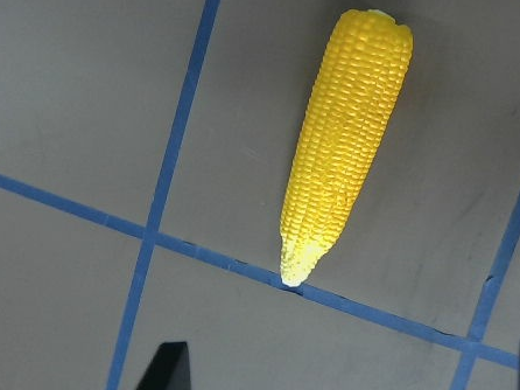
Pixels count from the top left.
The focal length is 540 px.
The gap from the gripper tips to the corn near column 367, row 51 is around 0.191 m.
